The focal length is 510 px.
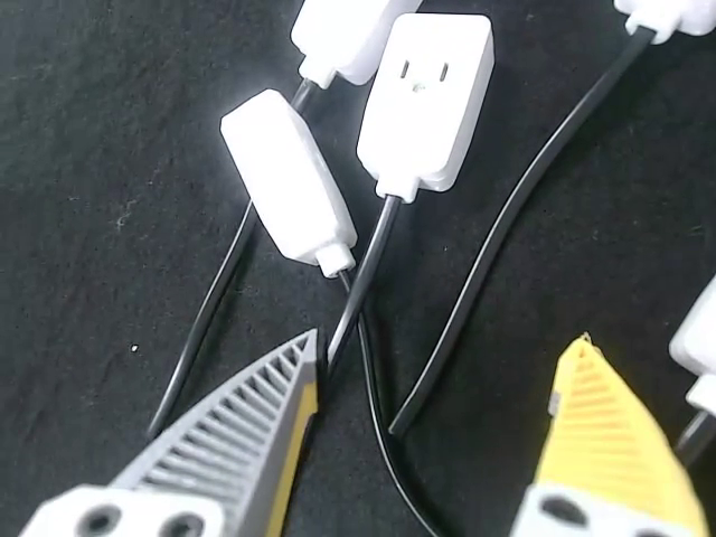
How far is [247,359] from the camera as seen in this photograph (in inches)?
6.69

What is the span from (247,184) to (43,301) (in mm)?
116

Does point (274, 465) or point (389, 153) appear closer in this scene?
point (274, 465)

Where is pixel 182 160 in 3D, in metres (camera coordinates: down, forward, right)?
(-0.040, 0.199, -0.064)

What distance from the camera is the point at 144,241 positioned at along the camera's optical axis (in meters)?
0.196

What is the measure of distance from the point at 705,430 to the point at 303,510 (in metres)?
0.107

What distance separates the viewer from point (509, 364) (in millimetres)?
142

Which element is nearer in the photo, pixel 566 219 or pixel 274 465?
pixel 274 465

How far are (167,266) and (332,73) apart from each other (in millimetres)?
92

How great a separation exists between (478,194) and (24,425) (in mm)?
189

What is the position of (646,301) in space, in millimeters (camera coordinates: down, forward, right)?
(10, 134, 79)

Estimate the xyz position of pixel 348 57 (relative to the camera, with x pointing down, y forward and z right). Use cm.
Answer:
(-6.6, 16.5, 0.1)

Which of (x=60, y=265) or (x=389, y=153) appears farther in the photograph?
(x=60, y=265)

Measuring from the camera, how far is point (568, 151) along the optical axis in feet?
0.490

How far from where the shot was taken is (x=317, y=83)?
0.566 ft

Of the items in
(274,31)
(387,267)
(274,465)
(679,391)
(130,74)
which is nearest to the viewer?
(274,465)

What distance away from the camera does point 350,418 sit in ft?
0.504

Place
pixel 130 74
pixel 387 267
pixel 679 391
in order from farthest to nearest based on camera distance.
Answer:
pixel 130 74 → pixel 387 267 → pixel 679 391

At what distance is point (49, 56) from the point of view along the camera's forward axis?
241 millimetres

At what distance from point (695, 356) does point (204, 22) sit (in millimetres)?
206

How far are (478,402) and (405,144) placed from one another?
0.076m

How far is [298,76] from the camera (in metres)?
0.189

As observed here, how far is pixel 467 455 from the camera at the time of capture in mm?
140
